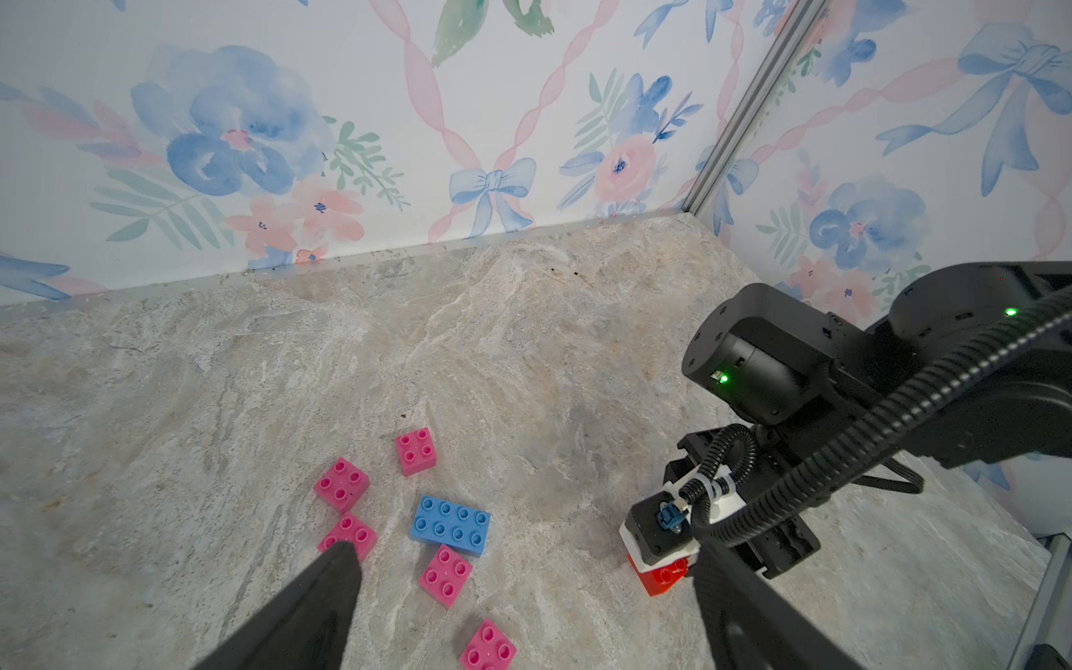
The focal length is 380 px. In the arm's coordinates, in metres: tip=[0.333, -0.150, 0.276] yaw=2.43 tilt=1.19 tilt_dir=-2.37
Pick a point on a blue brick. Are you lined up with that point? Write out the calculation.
Blue brick: pixel (450, 525)
Where the gripper would land, going straight down: (454, 645)
Gap right in the picture ~ -0.013 m
Gap up in the picture ~ 0.077 m
Picture right, in the arm's axes = (cos(yaw), sin(yaw)) = (cos(2.43), sin(2.43)) = (-0.757, 0.653)
Picture up, in the arm's axes = (-sin(yaw), cos(yaw)) = (-0.653, -0.757)
Move = gap right * picture right + gap up * picture up = -0.013 * (-0.757, 0.653) + 0.077 * (-0.653, -0.757) = (-0.040, -0.067) m
Target = tip + move = (0.333, -0.150) + (-0.040, -0.067) = (0.293, -0.217) m
Distance to move = sqrt((-0.040)**2 + (-0.067)**2) = 0.078 m
Lined up (within 0.02 m)? 0.078 >= 0.02, so no
